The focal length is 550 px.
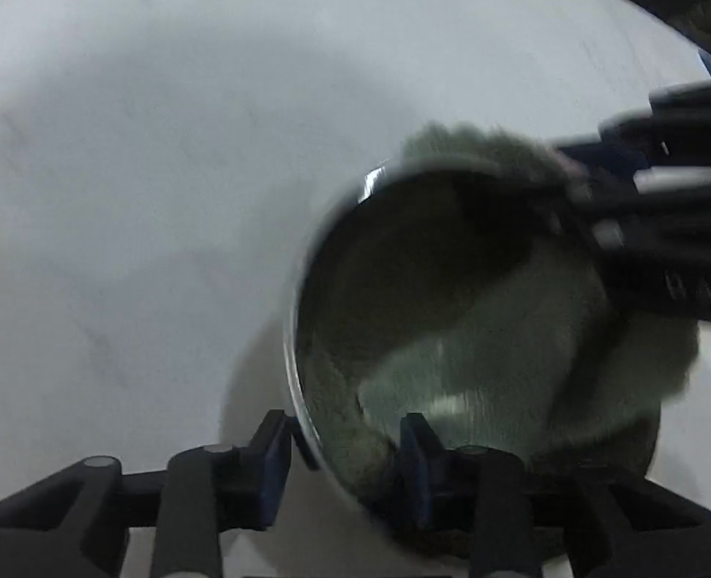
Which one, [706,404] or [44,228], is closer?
[44,228]

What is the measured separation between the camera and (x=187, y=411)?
17.7cm

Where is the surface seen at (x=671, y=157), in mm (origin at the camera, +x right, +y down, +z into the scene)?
(107, -45, 159)

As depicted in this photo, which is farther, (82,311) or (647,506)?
(82,311)

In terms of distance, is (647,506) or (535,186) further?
(535,186)

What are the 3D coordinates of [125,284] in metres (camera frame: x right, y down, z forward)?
(-0.085, -0.002, 0.189)

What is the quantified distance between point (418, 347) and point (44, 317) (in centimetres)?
13.1

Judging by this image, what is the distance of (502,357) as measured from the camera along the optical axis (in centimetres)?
15.6

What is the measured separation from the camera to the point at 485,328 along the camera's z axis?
15.8cm

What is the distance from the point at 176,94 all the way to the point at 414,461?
0.205m

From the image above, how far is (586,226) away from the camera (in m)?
0.132

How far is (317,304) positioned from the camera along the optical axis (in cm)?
14.2

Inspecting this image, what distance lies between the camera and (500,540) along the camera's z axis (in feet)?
0.230

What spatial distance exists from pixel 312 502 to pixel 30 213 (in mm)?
155

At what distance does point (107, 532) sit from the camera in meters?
0.075

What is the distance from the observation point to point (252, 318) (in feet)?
0.657

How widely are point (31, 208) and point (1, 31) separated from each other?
0.127 meters

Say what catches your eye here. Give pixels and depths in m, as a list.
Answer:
- tilted steel bowl (335,265): 0.147 m
- fuzzy green cloth (474,323): 0.158 m
- white counter (42,162): 0.200 m
